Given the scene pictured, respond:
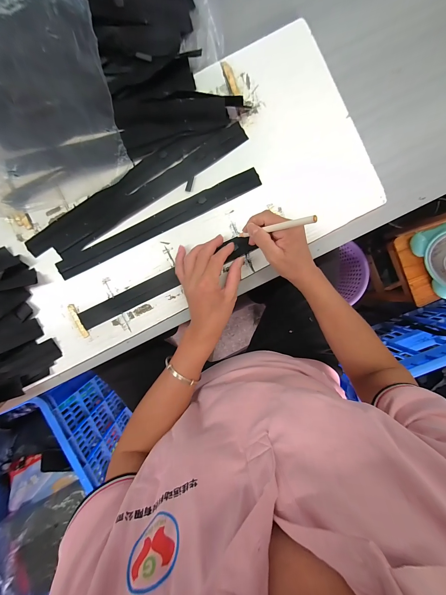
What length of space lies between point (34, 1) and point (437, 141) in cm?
56.0

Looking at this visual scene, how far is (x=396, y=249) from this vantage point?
2.344 ft

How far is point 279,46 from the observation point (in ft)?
1.214

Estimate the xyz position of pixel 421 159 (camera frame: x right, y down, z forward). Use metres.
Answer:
(0.336, -0.234, 0.405)

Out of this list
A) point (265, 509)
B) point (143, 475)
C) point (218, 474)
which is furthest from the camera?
point (143, 475)

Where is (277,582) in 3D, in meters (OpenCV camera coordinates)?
(0.035, 0.182, 0.153)

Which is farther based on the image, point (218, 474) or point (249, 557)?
point (218, 474)

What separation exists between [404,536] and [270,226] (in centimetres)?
31.5

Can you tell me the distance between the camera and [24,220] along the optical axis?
0.375 meters

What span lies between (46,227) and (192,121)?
284 millimetres

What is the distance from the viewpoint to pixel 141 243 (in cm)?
39.0

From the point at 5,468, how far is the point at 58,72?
3.271 feet

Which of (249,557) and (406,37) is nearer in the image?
(249,557)

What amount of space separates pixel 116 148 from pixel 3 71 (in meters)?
0.139

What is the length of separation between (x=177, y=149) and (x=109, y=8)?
18.5 cm

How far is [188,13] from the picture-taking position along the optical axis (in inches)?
13.79

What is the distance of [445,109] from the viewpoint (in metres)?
0.390

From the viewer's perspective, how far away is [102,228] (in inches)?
15.05

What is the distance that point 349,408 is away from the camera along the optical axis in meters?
0.248

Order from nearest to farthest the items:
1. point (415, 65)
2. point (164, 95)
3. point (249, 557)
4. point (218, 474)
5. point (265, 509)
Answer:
point (249, 557) < point (265, 509) < point (218, 474) < point (164, 95) < point (415, 65)

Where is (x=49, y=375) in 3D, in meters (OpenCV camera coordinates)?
(-0.288, 0.130, 0.397)

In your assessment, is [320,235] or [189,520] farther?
[320,235]

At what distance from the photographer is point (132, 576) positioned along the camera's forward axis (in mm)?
178
